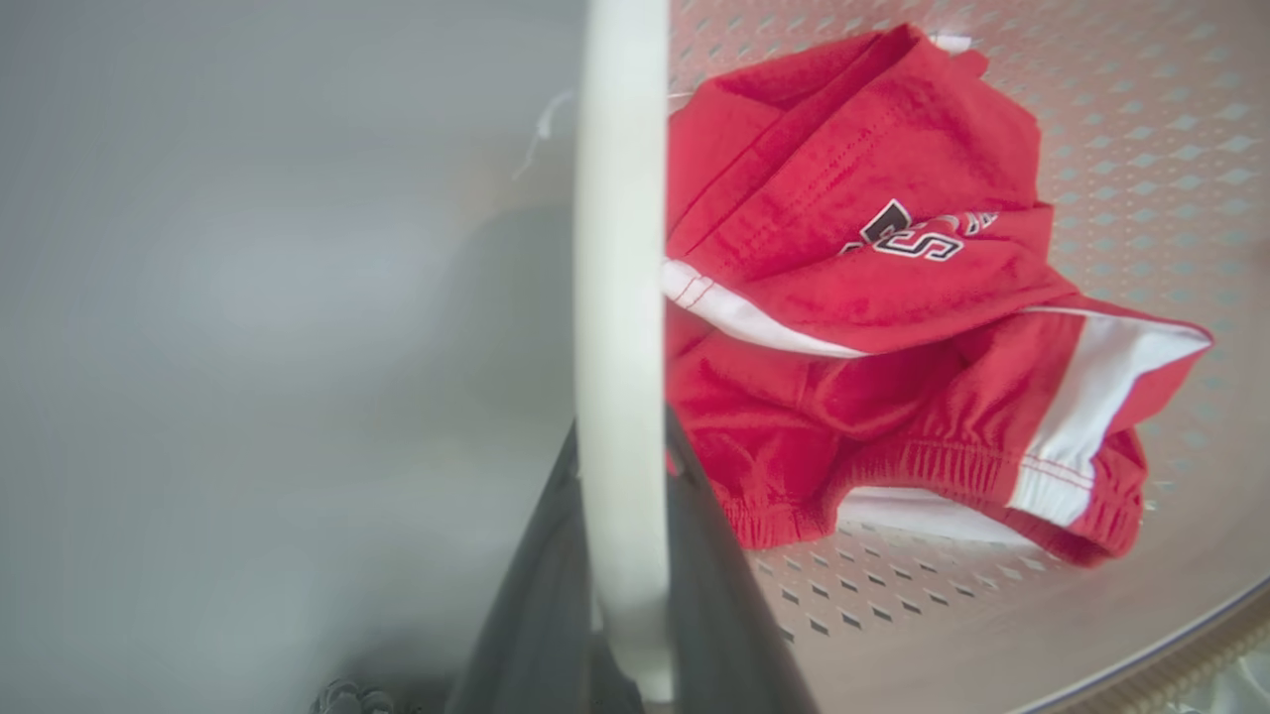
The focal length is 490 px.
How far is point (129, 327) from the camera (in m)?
0.170
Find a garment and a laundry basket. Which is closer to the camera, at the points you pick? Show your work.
Garment: pixel (893, 358), depth ≈ 18.3 cm
Laundry basket: pixel (933, 623), depth ≈ 15.8 cm
Depths: 15.8 < 18.3
Closer to the camera: laundry basket
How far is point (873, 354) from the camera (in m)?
0.175
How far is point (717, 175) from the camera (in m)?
0.188
